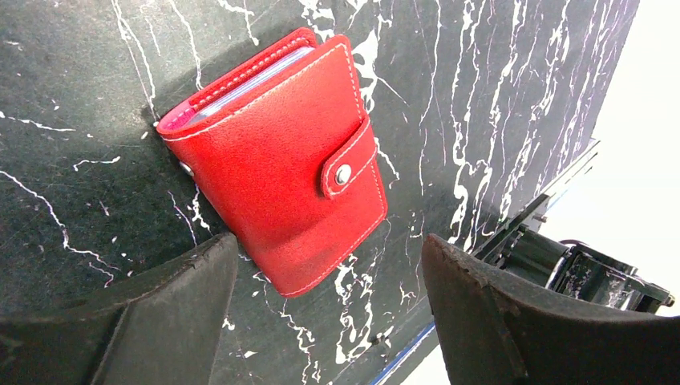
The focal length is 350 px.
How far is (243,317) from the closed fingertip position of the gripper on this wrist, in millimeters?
74

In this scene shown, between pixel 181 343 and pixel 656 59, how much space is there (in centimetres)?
65.2

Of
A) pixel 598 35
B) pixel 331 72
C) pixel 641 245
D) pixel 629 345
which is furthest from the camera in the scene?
pixel 641 245

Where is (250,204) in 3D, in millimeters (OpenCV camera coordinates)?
(-32, 3, 133)

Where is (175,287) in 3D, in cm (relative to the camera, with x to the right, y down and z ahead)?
(-4.2, 2.4, 9.0)

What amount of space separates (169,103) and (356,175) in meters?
0.083

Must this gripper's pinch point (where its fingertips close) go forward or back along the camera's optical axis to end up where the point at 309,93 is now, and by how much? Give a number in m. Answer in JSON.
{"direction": "back", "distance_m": 0.021}

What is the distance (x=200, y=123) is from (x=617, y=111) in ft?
2.099

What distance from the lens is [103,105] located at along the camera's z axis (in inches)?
4.20

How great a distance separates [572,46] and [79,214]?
42.8 cm

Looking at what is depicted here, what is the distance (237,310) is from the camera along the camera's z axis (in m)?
0.180

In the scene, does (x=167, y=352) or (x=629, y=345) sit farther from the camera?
(x=167, y=352)

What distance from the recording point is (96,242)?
12.1 centimetres

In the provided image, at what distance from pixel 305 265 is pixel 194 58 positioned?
0.331 feet

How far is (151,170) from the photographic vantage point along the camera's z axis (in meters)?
0.124

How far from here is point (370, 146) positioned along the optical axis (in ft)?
0.529

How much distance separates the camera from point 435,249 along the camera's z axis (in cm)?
13.0

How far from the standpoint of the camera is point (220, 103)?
118 mm

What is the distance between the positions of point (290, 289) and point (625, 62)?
0.587 m

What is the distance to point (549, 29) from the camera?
0.967 feet

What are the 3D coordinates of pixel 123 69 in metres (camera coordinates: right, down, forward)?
(-0.065, -0.039, 0.107)

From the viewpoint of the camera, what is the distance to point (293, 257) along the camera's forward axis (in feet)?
0.530

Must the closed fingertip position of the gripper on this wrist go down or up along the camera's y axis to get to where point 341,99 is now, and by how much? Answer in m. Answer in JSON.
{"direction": "up", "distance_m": 0.056}

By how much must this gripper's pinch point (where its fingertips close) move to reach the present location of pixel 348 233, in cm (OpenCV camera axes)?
(1.0, 0.2, 3.0)

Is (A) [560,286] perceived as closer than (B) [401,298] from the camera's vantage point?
No

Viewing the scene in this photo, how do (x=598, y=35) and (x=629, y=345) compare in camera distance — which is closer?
(x=629, y=345)

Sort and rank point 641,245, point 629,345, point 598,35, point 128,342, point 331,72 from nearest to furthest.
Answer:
point 629,345, point 128,342, point 331,72, point 598,35, point 641,245
